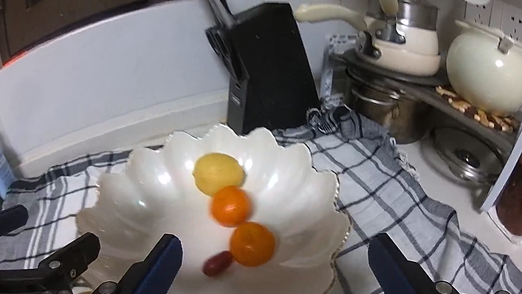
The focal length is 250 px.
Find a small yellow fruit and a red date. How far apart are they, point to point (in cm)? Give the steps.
Small yellow fruit: at (216, 171), depth ≈ 28.7 cm
Red date: at (216, 264), depth ≈ 22.7 cm
Offset across the image ≈ 9.1 cm
Depth offset = 28.7 - 22.7 = 6.0 cm
Straight-line distance = √(offset across the image² + depth offset²) = √(9.1² + 6.0²) = 10.9 cm
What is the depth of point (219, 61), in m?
0.442
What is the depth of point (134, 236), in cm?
25.8
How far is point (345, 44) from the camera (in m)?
0.461
